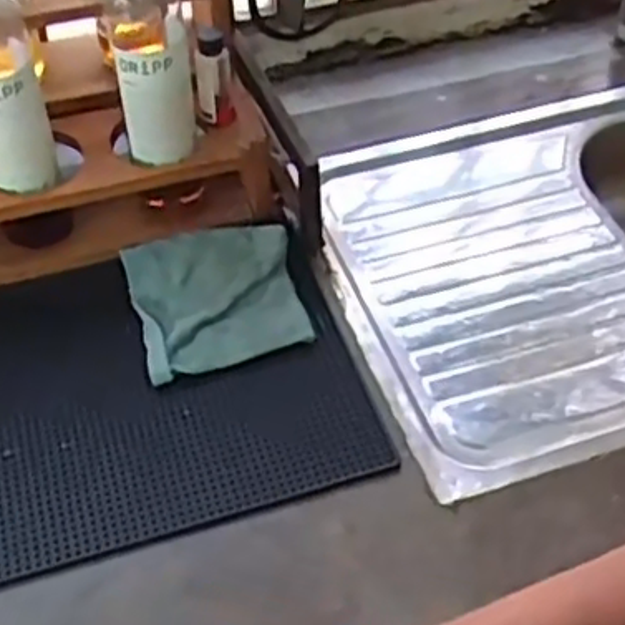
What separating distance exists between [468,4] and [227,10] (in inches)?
14.15

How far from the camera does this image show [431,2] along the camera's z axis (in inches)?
44.78

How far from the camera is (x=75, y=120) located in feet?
2.978

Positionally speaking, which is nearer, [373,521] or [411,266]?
[373,521]

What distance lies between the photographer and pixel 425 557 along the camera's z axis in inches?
27.94

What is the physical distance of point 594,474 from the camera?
0.767m

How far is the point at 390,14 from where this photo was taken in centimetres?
111.6

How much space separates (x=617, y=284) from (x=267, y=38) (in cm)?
48.4

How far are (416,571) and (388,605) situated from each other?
3.4 centimetres

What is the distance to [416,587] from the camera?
69.4 centimetres

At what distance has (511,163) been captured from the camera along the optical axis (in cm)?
105.7

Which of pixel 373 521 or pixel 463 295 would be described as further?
pixel 463 295

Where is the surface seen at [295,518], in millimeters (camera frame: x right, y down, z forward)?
(-12, 158, 738)

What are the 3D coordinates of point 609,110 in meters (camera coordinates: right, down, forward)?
(0.342, -0.233, 1.089)

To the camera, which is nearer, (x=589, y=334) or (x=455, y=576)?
(x=455, y=576)

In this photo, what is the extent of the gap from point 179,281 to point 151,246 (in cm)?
6.4

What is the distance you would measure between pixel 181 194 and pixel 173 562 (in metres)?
0.374

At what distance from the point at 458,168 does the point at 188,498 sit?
0.504 meters

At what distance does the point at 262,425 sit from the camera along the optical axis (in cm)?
79.4

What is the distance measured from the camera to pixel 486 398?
0.841m

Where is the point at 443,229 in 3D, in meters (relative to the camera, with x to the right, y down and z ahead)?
(0.137, -0.086, 0.988)
